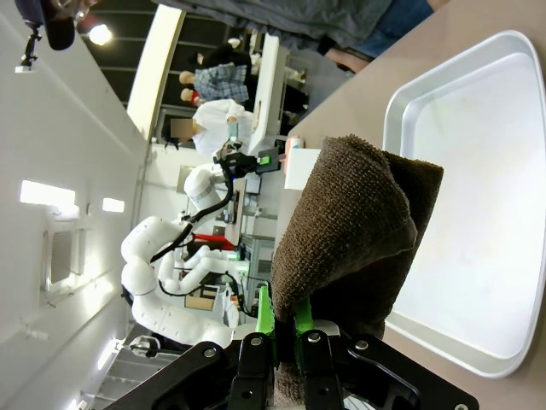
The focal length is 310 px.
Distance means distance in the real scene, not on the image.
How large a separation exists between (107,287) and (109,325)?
2.014 feet

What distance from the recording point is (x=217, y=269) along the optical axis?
2.43m

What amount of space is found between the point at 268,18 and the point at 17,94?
7.114 feet

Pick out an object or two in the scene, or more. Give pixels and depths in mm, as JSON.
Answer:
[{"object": "cloth", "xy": [350, 222], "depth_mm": 112}]

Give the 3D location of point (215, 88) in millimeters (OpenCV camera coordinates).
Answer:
(-719, -1518, 3616)

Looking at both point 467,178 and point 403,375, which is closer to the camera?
point 403,375

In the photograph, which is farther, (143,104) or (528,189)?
(143,104)

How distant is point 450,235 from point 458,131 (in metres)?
0.13

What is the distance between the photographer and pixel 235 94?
364.4 centimetres

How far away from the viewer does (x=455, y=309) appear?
1.009ft

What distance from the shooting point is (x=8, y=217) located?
5.584 feet

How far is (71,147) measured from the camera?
2687mm

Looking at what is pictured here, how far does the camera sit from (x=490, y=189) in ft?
0.93

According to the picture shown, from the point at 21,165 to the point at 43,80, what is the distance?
0.73 m

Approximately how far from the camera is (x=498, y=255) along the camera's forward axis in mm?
260

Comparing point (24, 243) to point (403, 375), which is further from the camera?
point (24, 243)

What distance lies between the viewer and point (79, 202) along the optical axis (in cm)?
302.9

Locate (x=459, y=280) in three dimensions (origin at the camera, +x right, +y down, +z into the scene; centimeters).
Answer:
(21.6, 8.1, 31.1)
